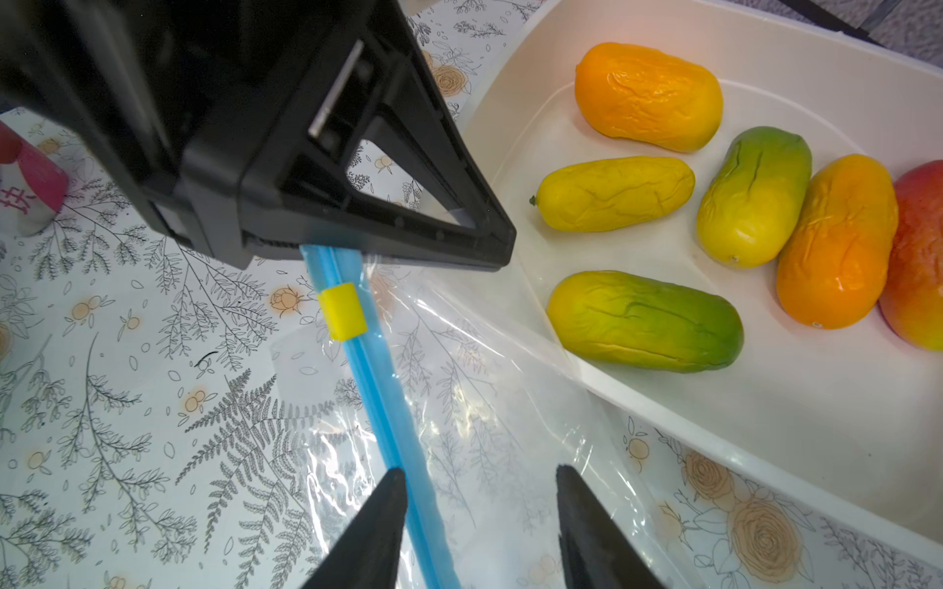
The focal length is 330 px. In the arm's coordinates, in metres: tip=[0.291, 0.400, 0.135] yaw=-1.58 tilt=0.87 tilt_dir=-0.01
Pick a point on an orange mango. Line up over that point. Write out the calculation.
Orange mango: at (836, 252)
Spot straight below the gripper: (477, 467)
Offset right in the image ≈ 0.222 m
Offset up in the image ≈ 0.115 m
Image right, in the arm's axes = (cos(yaw), sin(yaw)) = (cos(-1.58), sin(-1.58)) = (-0.009, -1.000)
Image up, in the arm's axes = (-sin(yaw), cos(yaw)) = (1.000, -0.009)
Move = offset right * image right + offset up * image up = 0.222 * (-0.009, -1.000) + 0.115 * (1.000, -0.009) = (0.113, -0.223) m
Target = tip + move = (0.291, 0.400) + (0.113, -0.223) = (0.404, 0.177) m
Length of the move = sqrt(0.113^2 + (-0.223)^2) = 0.250 m
Lined up before the move (within 0.02 m)? 0.250 >= 0.02, so no
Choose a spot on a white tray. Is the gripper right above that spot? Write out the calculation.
White tray: at (823, 410)
Spot straight below the gripper: (477, 467)
Offset right in the image ≈ 0.225 m
Offset up in the image ≈ 0.033 m
Image right, in the arm's axes = (cos(yaw), sin(yaw)) = (cos(-1.58), sin(-1.58)) = (-0.009, -1.000)
Image up, in the arm's axes = (-sin(yaw), cos(yaw)) = (1.000, -0.009)
Move = offset right * image right + offset up * image up = 0.225 * (-0.009, -1.000) + 0.033 * (1.000, -0.009) = (0.031, -0.225) m
Target = tip + move = (0.291, 0.400) + (0.031, -0.225) = (0.322, 0.175) m
Length of the move = sqrt(0.031^2 + (-0.225)^2) = 0.227 m
Lined up (within 0.02 m)? 0.227 >= 0.02, so no
